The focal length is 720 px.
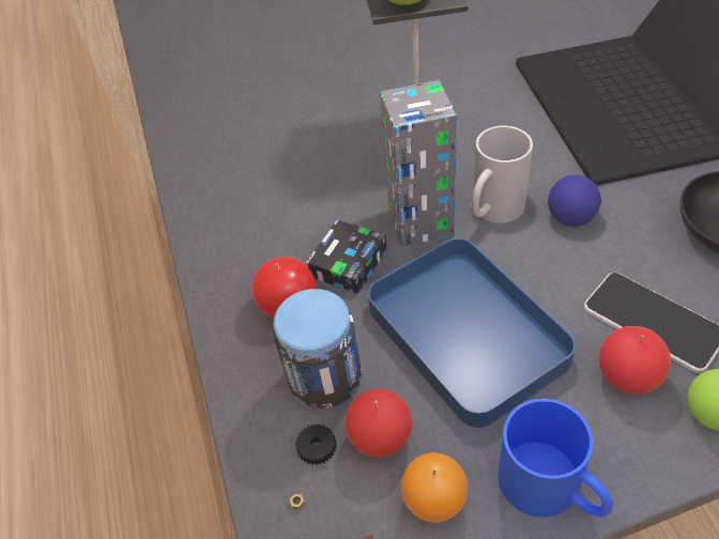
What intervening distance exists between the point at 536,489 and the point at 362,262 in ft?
1.172

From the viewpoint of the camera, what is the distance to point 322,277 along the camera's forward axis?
910 mm

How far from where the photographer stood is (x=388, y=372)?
82.0cm

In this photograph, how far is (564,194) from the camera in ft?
2.948

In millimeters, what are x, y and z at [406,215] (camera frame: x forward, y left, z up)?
(901, -59, 68)

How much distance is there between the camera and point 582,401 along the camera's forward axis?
2.539 ft

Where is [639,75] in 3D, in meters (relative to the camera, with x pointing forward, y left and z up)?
(1.117, -0.440, 0.305)

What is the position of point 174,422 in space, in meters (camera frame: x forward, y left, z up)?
(1.420, 0.362, -0.302)

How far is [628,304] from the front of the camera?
0.842 m

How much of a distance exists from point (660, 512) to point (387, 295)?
0.384 meters

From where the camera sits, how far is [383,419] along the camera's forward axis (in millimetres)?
712

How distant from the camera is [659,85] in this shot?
1.097 m

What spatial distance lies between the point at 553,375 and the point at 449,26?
74.2cm

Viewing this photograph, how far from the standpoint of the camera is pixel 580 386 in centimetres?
78.6

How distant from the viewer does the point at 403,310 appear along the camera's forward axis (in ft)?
2.860

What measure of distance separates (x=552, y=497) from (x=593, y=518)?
0.210ft
